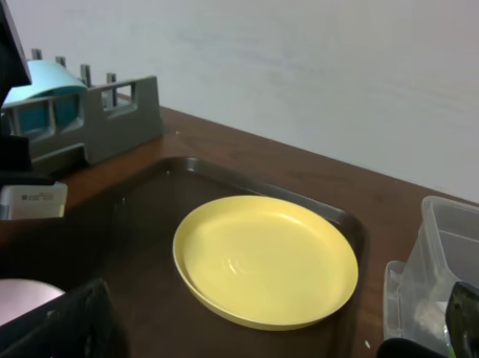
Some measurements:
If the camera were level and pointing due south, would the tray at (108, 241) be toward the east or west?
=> East.
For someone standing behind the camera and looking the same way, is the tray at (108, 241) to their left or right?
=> Left.
